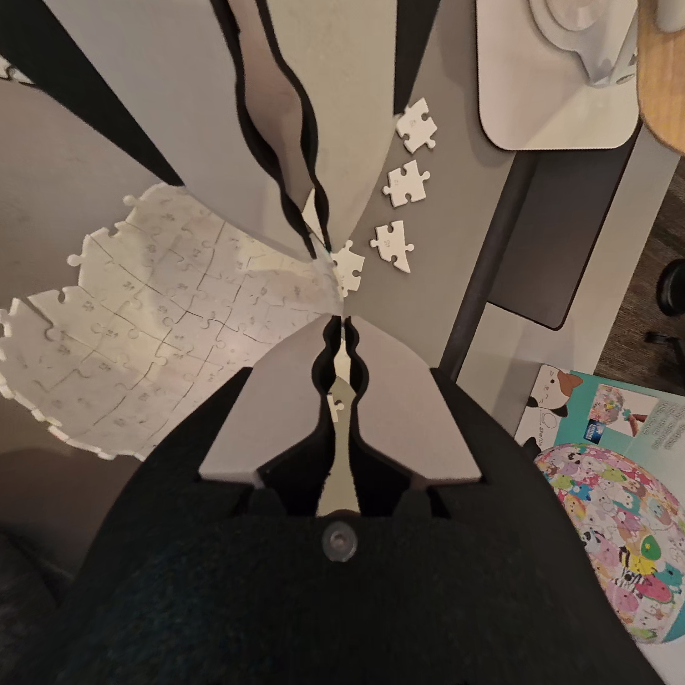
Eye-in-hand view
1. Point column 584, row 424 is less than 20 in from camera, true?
Yep
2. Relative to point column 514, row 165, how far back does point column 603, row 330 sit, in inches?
Around 2.1 in
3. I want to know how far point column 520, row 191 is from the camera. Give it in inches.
Around 9.9 in
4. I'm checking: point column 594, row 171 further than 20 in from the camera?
Nope
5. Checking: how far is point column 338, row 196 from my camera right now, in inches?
Around 3.6 in
